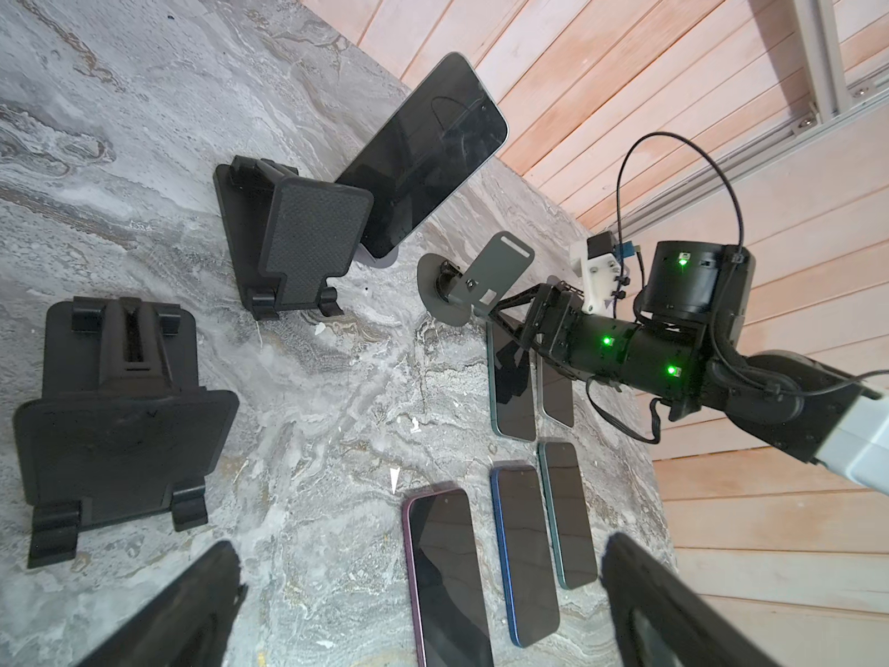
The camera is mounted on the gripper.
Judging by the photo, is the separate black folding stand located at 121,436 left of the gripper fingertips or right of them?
Left
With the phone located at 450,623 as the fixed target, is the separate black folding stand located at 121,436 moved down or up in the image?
Down
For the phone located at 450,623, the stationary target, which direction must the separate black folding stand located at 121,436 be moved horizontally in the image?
Right
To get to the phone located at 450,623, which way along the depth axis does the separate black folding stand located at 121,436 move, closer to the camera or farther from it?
Farther
